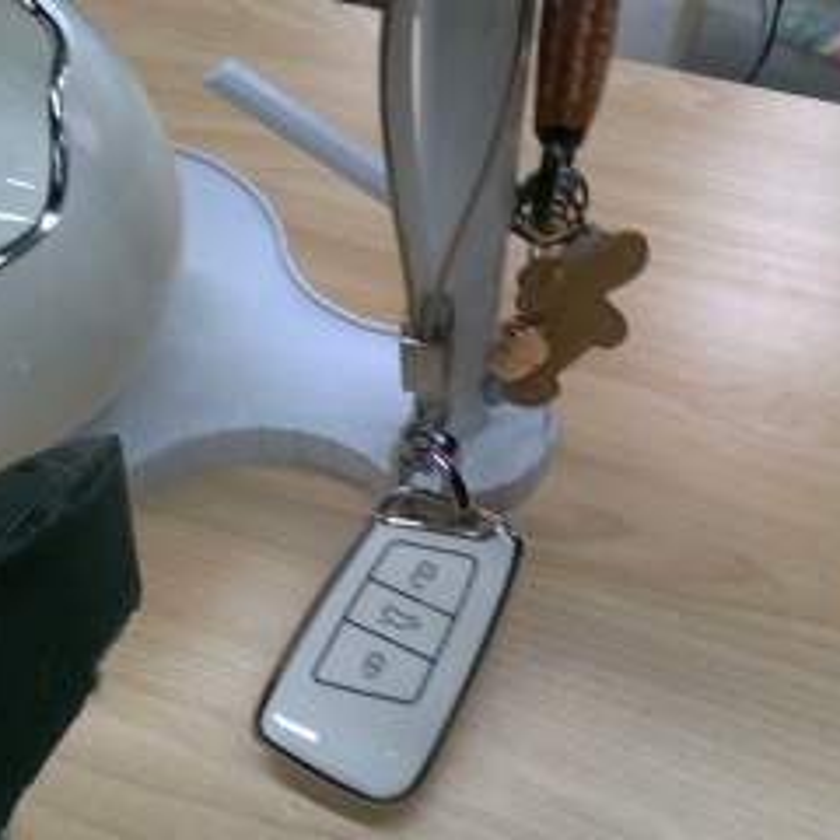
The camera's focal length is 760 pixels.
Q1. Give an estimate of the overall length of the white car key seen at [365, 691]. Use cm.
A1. 6.1

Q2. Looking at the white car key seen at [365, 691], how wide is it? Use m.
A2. 0.038

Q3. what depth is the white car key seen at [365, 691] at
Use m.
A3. 0.160

